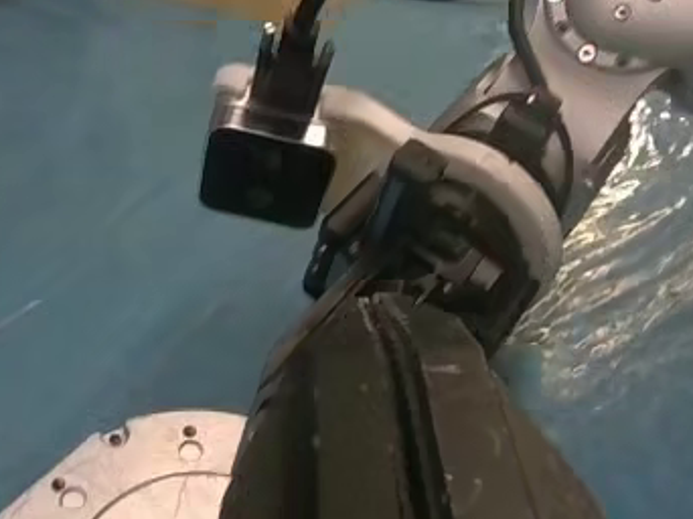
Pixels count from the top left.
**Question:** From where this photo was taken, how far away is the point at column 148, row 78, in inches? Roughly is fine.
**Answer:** 18 in

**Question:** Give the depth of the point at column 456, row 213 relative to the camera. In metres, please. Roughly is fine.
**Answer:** 0.22 m

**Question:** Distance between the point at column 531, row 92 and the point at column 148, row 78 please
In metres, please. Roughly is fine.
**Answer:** 0.27 m

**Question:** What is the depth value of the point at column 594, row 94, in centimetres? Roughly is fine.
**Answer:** 27 cm

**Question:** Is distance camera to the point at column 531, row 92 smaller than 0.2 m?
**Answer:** no

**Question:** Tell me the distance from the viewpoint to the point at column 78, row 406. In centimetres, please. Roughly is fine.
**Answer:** 25 cm

